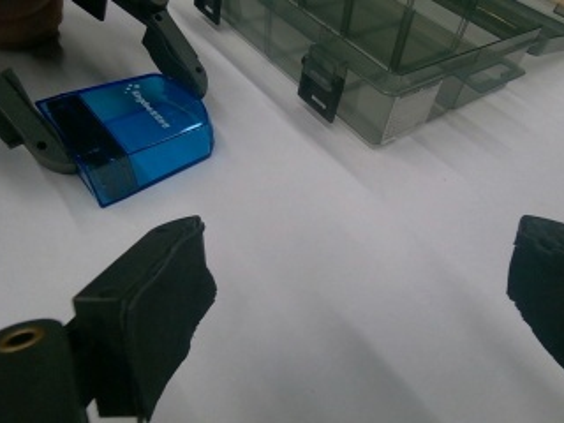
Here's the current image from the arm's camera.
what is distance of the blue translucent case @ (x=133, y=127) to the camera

Around 16 cm.

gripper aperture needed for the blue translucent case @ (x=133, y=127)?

Looks like 6 cm.

